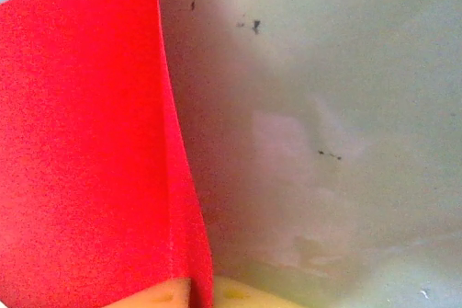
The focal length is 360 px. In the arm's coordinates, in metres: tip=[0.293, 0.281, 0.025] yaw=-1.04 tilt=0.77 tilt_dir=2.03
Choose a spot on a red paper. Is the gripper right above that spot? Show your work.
Red paper: at (42, 167)
Where the gripper would land: (225, 270)
Offset right in the picture ~ -0.031 m
Offset up in the picture ~ 0.033 m
Picture right, in the arm's axes = (cos(yaw), sin(yaw)) = (cos(-1.04), sin(-1.04)) = (0.506, -0.862)
Picture up, in the arm's axes = (-sin(yaw), cos(yaw)) = (0.862, 0.506)
Move = offset right * picture right + offset up * picture up = -0.031 * (0.506, -0.862) + 0.033 * (0.862, 0.506) = (0.013, 0.043) m
Goal = tip + move = (0.293, 0.281) + (0.013, 0.043) = (0.306, 0.324) m
Length of the move = sqrt(0.013**2 + 0.043**2) = 0.045 m
Lined up (within 0.02 m)? 0.045 >= 0.02, so no
